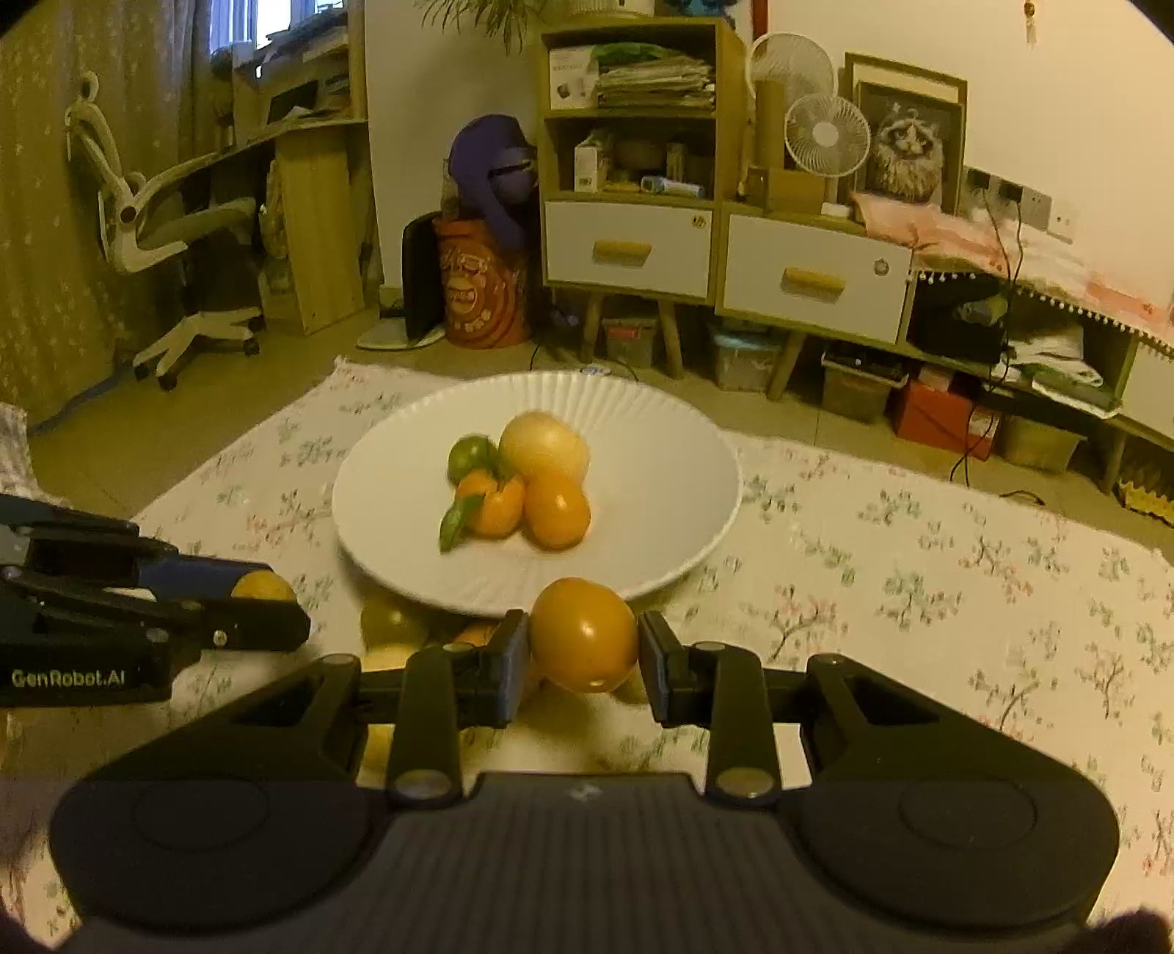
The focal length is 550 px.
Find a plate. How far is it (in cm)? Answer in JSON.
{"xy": [661, 470], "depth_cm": 30.7}
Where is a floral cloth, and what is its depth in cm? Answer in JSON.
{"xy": [918, 588], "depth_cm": 25.2}
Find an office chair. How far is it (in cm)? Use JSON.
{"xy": [169, 243], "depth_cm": 116.6}
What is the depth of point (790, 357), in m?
1.069
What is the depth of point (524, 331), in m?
1.405
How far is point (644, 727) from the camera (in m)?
0.203
